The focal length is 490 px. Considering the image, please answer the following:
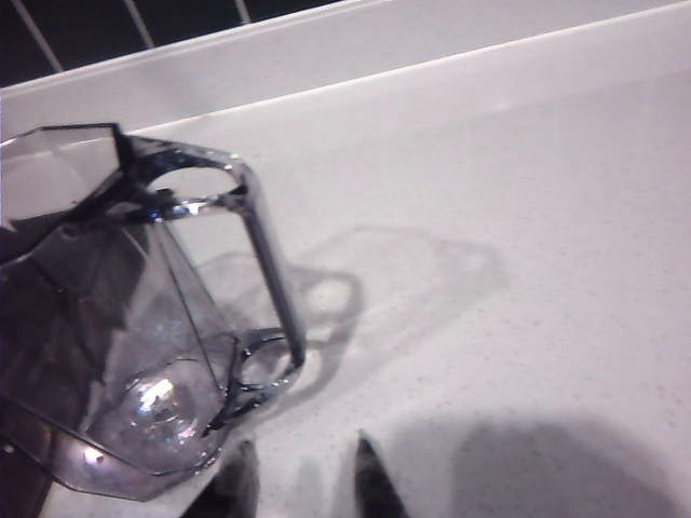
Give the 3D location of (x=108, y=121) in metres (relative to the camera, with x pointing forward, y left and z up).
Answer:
(0.403, 0.198, 0.111)

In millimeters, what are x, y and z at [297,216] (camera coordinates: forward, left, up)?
(271, 30, 23)

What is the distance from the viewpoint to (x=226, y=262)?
253 mm

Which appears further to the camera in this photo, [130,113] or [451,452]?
[130,113]

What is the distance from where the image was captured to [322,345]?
19.8 centimetres

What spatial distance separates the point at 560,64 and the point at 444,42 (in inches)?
3.42

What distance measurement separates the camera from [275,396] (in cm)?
18.4

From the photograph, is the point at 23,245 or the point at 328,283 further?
the point at 328,283

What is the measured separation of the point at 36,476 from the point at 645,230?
0.832 feet

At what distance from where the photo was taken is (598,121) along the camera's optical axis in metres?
0.276

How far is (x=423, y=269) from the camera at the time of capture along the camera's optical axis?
0.218 metres

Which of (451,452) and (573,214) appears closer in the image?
(451,452)

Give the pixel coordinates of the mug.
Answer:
(131, 325)

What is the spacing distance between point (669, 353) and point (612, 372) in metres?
0.020

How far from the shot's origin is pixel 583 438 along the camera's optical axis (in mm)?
148

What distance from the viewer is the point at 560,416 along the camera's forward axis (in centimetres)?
15.5

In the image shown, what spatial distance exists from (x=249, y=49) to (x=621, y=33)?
0.270 metres

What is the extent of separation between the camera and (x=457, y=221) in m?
0.237
